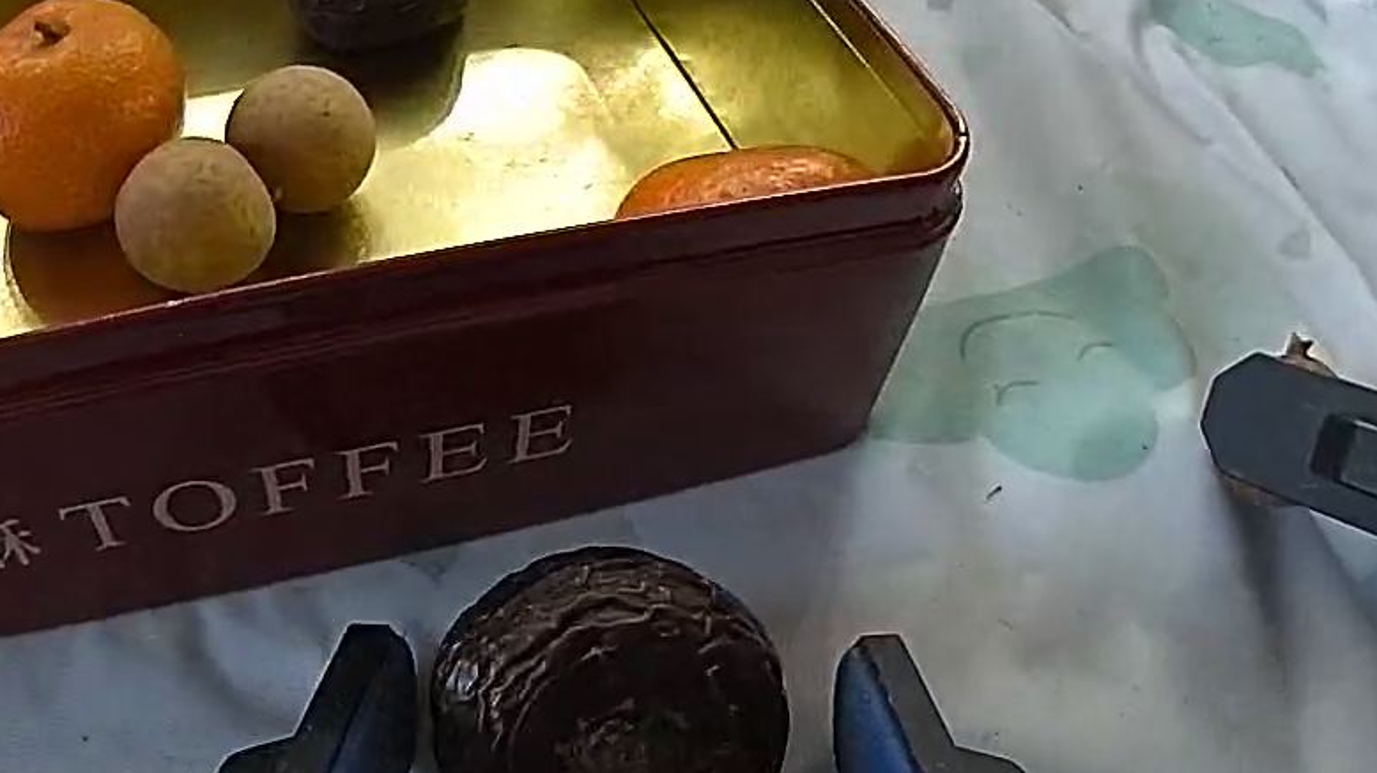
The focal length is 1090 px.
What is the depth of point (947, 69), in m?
0.232
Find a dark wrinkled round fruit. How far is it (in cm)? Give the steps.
Pixel: (611, 720)
Endpoints: (432, 721), (788, 721)
Span in pixels = 788 - 432 = 356 px
Real span ~ 3.6 cm
Depth = focal length * real span / span in pixels = 1090 * 3.6 / 356 = 11.0 cm
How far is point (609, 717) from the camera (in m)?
0.100
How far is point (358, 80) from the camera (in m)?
0.202
